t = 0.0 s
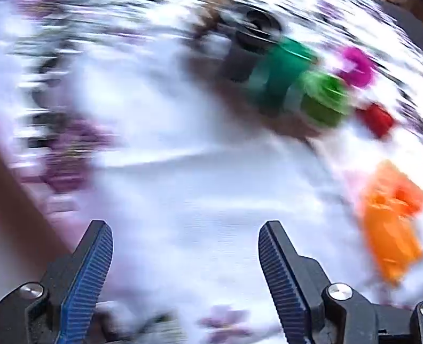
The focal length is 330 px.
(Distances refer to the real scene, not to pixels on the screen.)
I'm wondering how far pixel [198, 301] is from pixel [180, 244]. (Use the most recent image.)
about 37 millimetres
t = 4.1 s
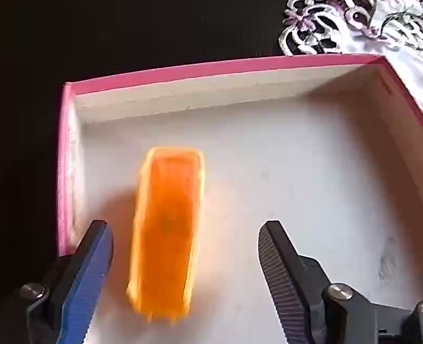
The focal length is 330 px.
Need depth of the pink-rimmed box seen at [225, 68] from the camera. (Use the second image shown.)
about 159 millimetres
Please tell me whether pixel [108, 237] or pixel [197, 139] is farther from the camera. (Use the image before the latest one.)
pixel [197, 139]
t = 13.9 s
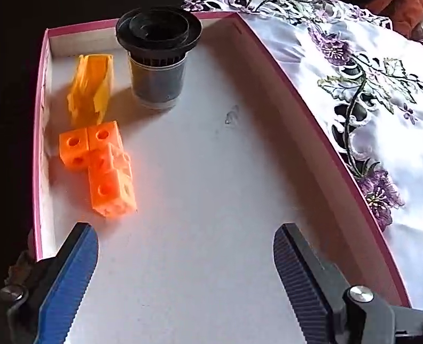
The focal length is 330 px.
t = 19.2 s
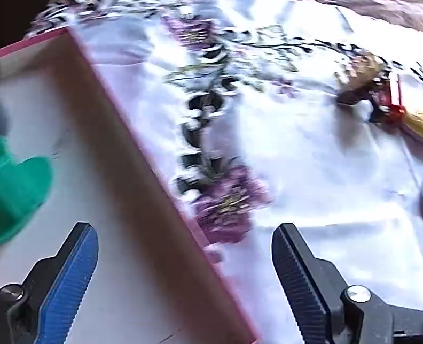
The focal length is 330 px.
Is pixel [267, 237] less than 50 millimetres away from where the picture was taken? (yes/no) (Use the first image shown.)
no
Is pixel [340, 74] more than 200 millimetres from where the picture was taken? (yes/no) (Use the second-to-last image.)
yes
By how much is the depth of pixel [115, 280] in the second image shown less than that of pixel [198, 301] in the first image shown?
51 millimetres
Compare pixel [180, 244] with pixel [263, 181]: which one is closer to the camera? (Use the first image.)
pixel [180, 244]
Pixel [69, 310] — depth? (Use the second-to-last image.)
about 86 millimetres
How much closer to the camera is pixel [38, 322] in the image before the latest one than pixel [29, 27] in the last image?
239 millimetres
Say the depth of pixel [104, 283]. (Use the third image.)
about 169 millimetres
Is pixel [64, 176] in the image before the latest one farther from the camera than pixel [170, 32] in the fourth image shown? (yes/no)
no
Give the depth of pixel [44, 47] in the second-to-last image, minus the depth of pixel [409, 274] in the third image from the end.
89 millimetres
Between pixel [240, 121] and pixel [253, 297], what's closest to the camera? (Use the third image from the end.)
pixel [253, 297]
